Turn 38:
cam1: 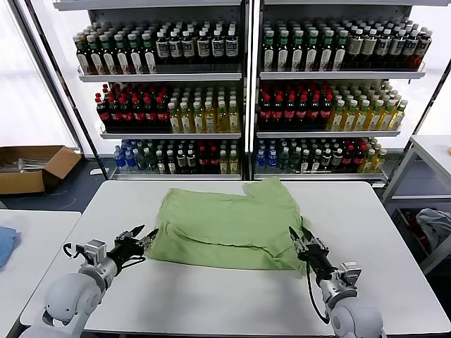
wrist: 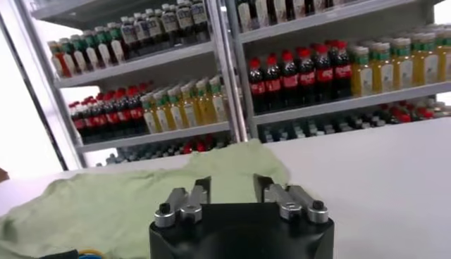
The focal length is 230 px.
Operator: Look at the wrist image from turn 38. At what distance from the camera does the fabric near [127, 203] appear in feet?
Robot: ~1.3 feet.
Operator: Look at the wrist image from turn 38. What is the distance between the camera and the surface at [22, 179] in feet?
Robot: ~2.2 feet.
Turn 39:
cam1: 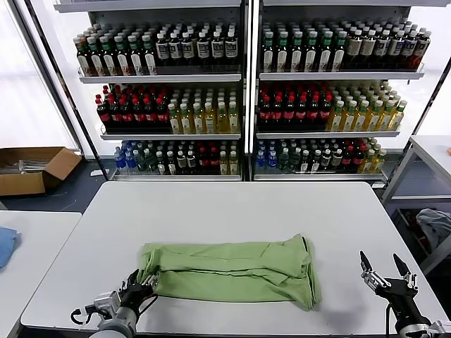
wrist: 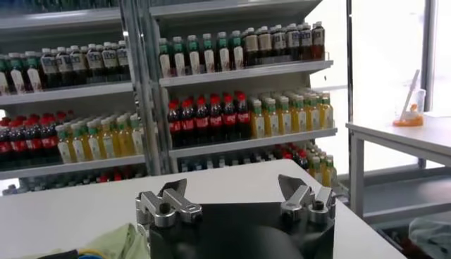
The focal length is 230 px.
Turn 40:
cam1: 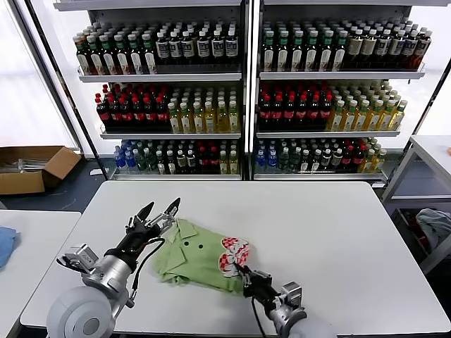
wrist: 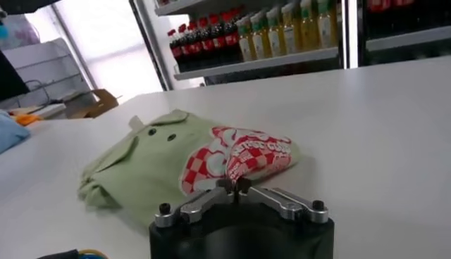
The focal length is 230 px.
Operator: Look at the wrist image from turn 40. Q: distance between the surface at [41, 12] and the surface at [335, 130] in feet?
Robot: ~11.2 feet.
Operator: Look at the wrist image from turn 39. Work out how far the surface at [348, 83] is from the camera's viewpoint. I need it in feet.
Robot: ~3.6 feet.
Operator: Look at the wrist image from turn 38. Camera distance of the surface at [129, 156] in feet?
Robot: ~4.5 feet.
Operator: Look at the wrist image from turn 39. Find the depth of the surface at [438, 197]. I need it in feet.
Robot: ~5.7 feet.
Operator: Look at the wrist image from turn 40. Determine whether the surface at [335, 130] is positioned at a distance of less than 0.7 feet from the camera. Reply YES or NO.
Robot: NO.
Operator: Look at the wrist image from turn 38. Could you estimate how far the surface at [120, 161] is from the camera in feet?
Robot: ~4.4 feet.
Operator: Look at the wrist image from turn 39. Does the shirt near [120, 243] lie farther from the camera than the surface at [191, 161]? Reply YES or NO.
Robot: NO.
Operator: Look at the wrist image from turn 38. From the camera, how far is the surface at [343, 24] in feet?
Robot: ~3.8 feet.
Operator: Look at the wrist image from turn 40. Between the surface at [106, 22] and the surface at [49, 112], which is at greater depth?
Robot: The surface at [106, 22].
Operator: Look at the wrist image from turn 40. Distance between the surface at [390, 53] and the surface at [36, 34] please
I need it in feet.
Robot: ~11.1 feet.
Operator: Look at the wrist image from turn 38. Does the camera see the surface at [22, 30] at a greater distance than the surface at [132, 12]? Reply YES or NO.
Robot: YES.
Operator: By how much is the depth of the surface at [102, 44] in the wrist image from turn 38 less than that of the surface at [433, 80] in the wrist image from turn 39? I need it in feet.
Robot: 2.4 feet.
